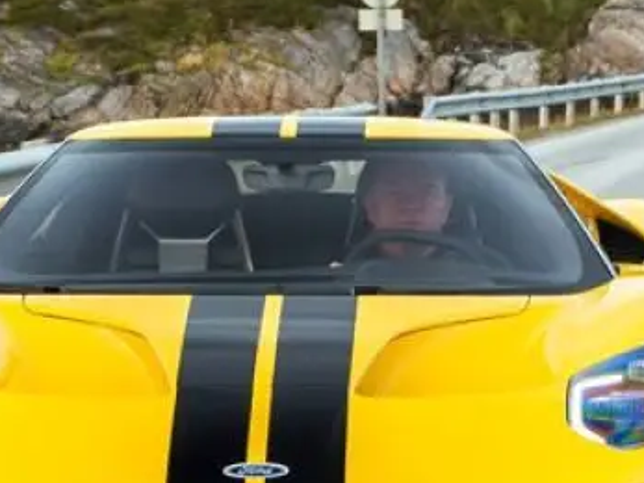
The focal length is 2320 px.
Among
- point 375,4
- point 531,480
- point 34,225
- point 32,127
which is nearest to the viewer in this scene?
point 531,480

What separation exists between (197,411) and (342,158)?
5.21ft

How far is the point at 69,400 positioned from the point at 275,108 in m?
63.2

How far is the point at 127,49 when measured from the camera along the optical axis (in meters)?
70.3

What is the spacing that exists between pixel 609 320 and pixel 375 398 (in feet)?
1.97

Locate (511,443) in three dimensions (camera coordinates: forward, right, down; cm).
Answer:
(411, 34, 36)

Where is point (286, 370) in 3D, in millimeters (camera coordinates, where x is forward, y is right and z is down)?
(4259, -65, 237)

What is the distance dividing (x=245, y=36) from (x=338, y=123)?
216 feet

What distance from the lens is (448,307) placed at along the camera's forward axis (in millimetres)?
4584

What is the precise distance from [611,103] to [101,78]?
29.9 meters

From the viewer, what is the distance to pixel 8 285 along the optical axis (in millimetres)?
4884

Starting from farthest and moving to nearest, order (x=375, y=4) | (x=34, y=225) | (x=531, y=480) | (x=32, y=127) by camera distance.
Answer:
(x=32, y=127) > (x=375, y=4) > (x=34, y=225) > (x=531, y=480)

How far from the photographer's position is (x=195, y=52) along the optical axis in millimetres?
69822

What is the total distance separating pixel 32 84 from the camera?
69040mm

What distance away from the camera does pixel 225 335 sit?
14.4 ft

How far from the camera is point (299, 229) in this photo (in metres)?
5.70

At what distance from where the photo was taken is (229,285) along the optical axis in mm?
4837

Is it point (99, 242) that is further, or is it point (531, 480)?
point (99, 242)

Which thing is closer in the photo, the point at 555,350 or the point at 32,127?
the point at 555,350

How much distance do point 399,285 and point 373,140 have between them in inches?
33.7

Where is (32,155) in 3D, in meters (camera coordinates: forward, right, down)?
(13.16, -1.64, -0.49)

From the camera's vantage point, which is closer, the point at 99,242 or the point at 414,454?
the point at 414,454

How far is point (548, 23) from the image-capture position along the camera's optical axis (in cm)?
7351
